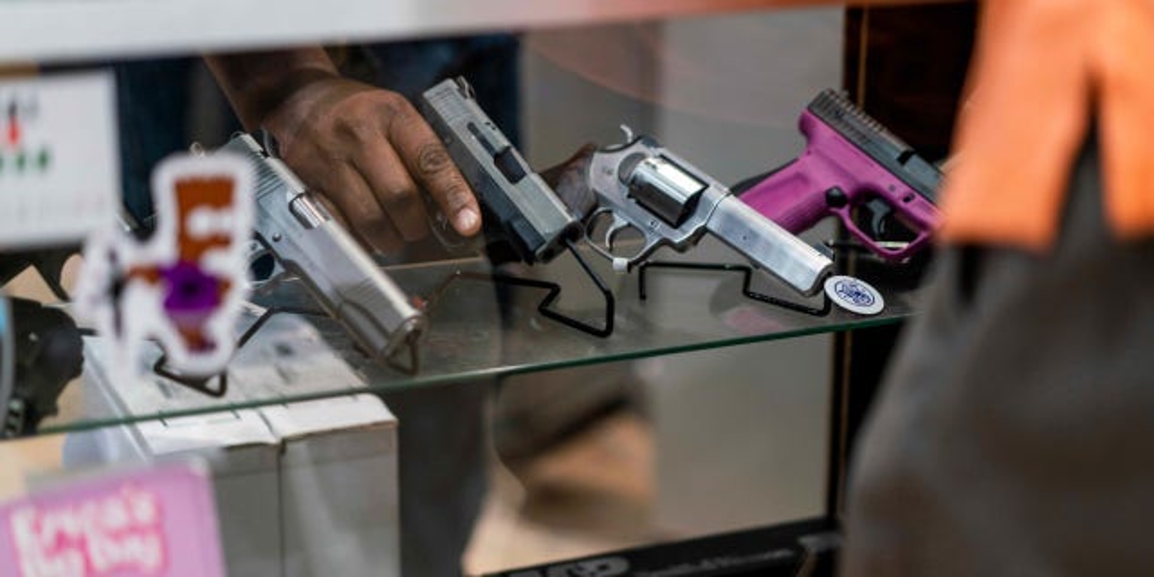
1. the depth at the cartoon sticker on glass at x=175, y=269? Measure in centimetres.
Roughly 100 cm.
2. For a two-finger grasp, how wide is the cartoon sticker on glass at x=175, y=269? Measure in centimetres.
My estimate is 7 cm.
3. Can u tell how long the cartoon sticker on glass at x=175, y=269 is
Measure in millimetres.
around 100 mm
